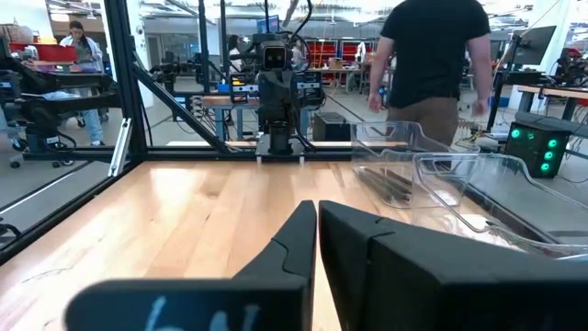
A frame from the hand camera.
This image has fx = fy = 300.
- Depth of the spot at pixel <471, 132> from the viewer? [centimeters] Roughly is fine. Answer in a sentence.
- In camera coordinates, the spot at pixel <471, 132> has a depth of 288cm.
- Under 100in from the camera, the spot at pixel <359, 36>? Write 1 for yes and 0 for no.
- 0
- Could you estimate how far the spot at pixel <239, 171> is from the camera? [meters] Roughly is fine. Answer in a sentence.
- The z-distance from the camera to the spot at pixel <239, 171> is 0.70m.
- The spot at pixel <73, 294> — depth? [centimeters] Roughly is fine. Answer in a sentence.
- From where the picture was taken, the spot at pixel <73, 294> is about 32cm away.
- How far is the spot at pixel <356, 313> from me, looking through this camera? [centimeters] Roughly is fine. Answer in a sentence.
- The z-distance from the camera to the spot at pixel <356, 313> is 7cm.
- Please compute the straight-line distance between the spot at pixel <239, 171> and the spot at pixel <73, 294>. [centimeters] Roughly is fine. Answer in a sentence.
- The actual distance between the spot at pixel <239, 171> and the spot at pixel <73, 294> is close to 41cm.
